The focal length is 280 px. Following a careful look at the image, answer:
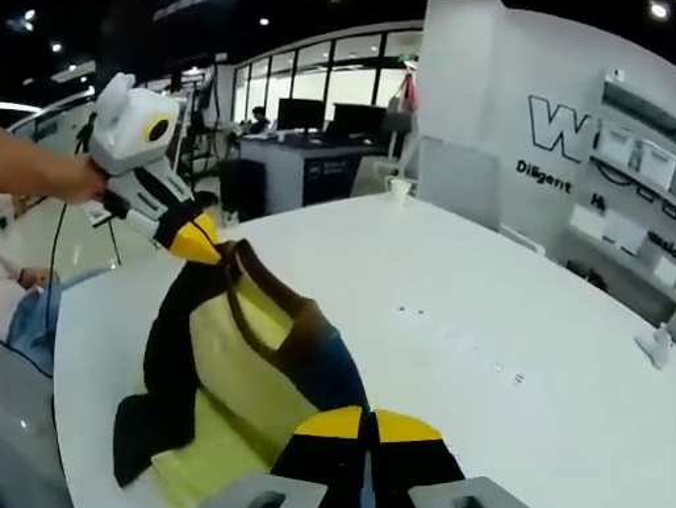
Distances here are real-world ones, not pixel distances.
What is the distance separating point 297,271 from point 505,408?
0.425 meters

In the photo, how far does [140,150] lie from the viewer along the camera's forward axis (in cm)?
18.3

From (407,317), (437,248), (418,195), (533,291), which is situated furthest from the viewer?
(418,195)

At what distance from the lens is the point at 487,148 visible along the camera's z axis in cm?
210.8

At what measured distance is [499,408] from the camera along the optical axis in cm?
27.9

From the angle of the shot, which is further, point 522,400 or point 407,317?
point 407,317

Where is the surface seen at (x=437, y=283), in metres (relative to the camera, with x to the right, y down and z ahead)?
(0.199, 0.058, 0.532)

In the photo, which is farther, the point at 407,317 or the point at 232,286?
the point at 407,317

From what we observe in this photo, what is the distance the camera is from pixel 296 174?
2173 mm

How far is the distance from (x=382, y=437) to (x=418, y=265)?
1.779 ft

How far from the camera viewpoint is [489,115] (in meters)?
1.972

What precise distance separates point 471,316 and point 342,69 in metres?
4.335

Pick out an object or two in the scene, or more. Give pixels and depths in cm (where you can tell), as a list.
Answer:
- garment (236,359)
- table (479,332): 41.2 cm

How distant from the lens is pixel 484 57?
5.629 ft

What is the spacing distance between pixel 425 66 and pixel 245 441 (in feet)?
9.468

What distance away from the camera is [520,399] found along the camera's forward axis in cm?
28.7

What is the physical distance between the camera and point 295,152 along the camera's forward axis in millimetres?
2097

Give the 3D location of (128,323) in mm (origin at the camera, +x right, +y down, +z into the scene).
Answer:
(-356, 103, 359)
